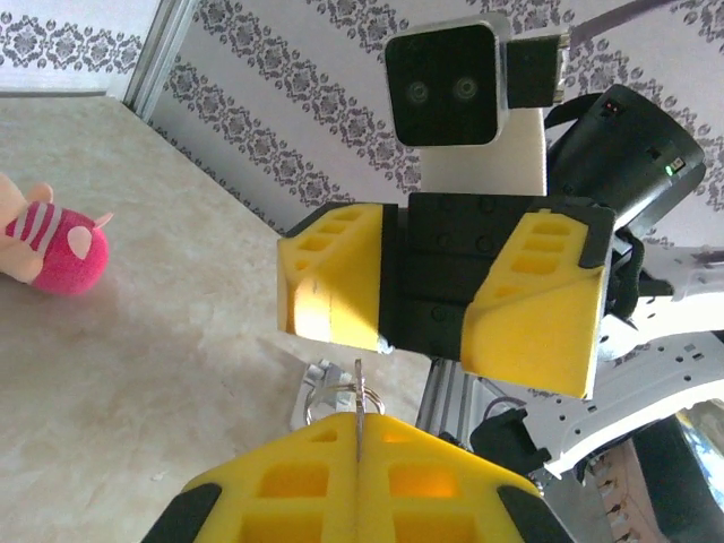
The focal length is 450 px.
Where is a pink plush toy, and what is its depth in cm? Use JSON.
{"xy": [53, 248], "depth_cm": 38.3}
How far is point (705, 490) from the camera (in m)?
0.60
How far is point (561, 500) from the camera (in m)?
0.68
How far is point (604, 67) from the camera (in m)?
0.60
